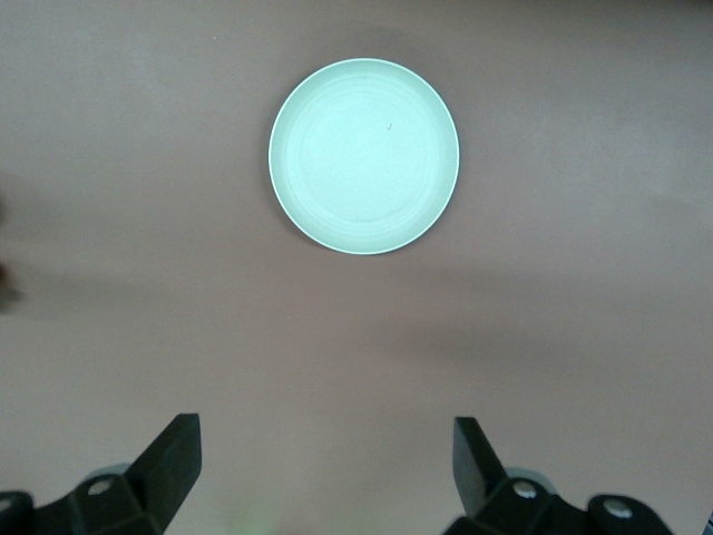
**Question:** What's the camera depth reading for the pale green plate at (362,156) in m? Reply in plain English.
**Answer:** It's roughly 0.527 meters from the lens.

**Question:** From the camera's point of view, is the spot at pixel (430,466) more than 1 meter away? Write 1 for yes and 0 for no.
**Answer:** 0

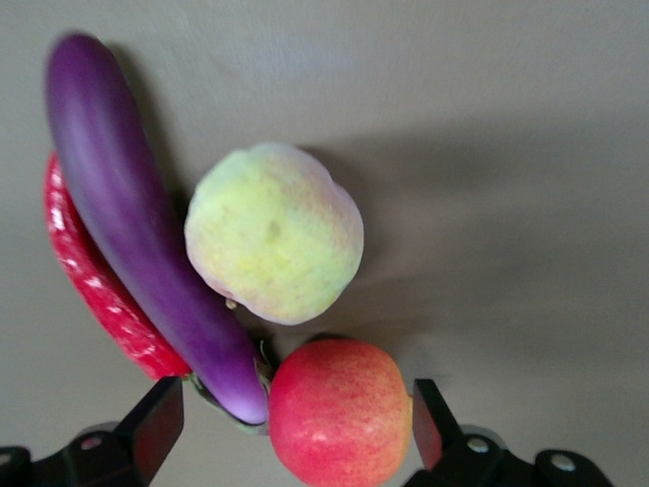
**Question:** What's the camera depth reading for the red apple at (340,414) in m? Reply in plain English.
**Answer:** It's roughly 0.183 meters from the lens.

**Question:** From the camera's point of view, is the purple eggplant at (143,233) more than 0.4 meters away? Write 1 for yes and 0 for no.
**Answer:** 0

